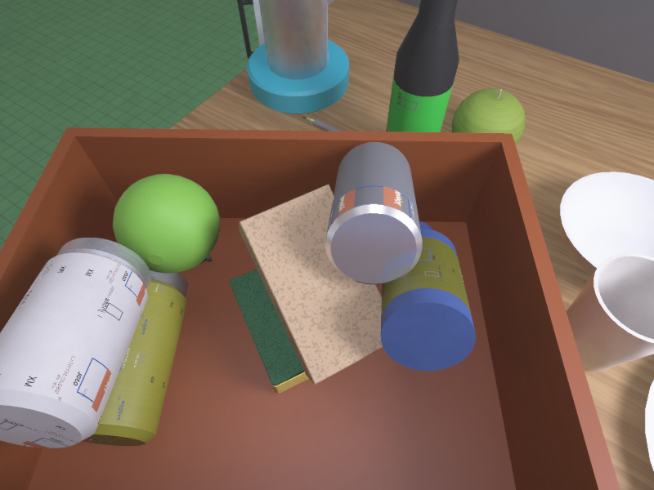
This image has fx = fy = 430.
Which is closer to the camera if you compare the cup at (x=624, y=302) and the jar at (x=69, y=343)? Answer in JSON.
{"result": "jar"}
Depth estimate for the box at (x=312, y=287), please. Use centimeters. Answer in JSON.
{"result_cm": 32}
Range to the surface at (x=442, y=284) in centimeters? Answer in JSON.
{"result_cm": 29}
Camera-to-can at (x=374, y=216) range in centimeters? Answer in JSON.
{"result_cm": 27}
how far is the cup at (x=624, y=302) from the surface at (x=1, y=407) in real life
Use centimeters. Answer in JSON.
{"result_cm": 45}
How far off is the surface at (x=1, y=407) from whoever took this picture in centimeters? Answer in JSON.
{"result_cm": 22}
Of the surface at (x=110, y=487) and the surface at (x=485, y=350), which sits deeper in the scene? Answer in JSON.
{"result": "surface at (x=485, y=350)"}
Straight-line distance, the box at (x=312, y=287) to the can at (x=374, y=216) in centimeters? Answer in JSON.
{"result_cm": 8}
